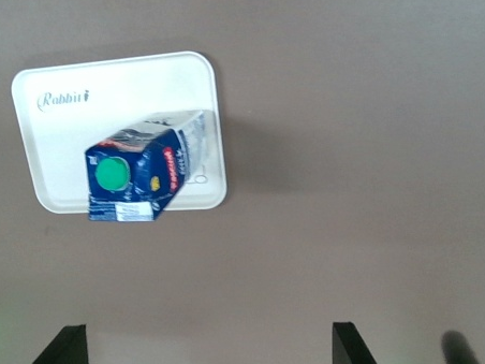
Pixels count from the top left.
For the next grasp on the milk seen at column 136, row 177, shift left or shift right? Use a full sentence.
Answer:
Measured against the claw, the milk seen at column 136, row 177 lies left.
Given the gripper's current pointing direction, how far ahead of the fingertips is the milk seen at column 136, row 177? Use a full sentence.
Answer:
Along the tool axis, the milk seen at column 136, row 177 sits beyond the tool tip by 23.3 centimeters.
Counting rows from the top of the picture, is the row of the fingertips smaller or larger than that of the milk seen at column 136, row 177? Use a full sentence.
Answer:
The row number is larger for the fingertips.
